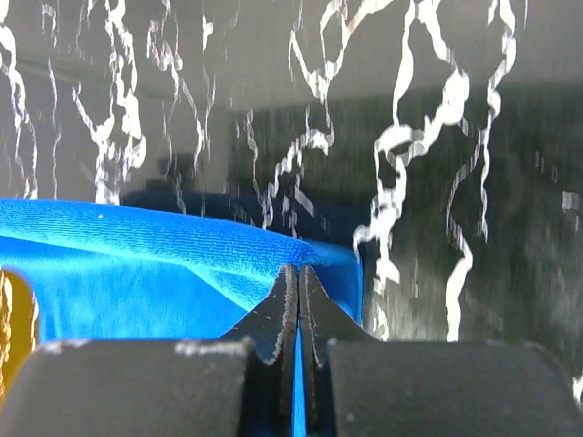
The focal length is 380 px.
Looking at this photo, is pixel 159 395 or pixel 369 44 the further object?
pixel 369 44

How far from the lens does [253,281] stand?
0.176 meters

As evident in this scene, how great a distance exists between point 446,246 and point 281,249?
9.0 centimetres

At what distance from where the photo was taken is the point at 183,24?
25.5cm

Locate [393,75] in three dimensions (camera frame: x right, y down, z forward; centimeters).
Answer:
(5.3, -7.5, 19.9)

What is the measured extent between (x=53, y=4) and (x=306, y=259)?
1.010 ft

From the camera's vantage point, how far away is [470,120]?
0.606ft

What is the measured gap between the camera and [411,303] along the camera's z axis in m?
0.206

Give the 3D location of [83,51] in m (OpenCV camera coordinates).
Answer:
(-0.160, -0.129, 0.299)

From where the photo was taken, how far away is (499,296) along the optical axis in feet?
0.610

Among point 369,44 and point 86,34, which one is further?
point 86,34

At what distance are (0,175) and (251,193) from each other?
0.277 metres

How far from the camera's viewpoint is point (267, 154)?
23.6 cm

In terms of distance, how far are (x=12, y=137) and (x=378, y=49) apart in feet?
1.094

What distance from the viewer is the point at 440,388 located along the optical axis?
3.1cm

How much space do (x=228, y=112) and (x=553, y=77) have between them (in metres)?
0.176

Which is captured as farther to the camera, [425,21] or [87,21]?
[87,21]

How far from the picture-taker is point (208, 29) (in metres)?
0.247

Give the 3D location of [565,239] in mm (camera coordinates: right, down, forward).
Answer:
(127, 10, 171)

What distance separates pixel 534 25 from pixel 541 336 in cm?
14.5

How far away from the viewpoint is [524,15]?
0.561 feet

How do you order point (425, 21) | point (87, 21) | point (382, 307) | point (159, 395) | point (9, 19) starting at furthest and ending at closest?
point (9, 19)
point (87, 21)
point (382, 307)
point (425, 21)
point (159, 395)

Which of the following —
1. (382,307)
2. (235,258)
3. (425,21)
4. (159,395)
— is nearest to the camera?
(159,395)
